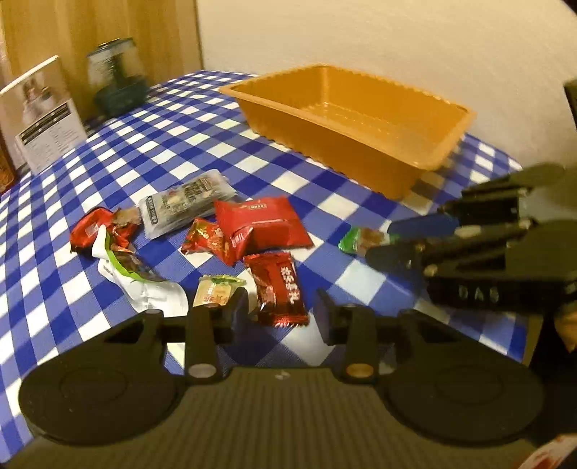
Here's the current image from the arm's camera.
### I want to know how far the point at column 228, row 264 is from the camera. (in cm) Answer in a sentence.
Relative to the camera, the point at column 228, row 264 sits at a depth of 19.0 cm.

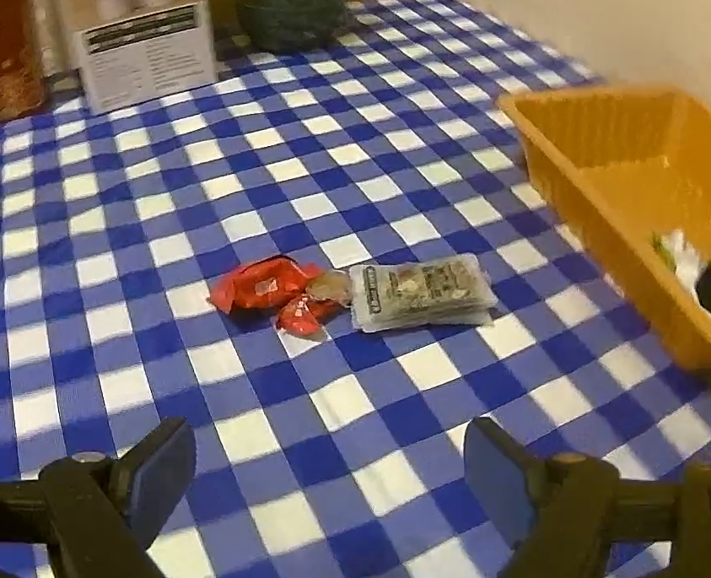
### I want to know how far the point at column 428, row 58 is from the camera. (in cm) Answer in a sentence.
Relative to the camera, the point at column 428, row 58 sits at a depth of 66.4 cm.

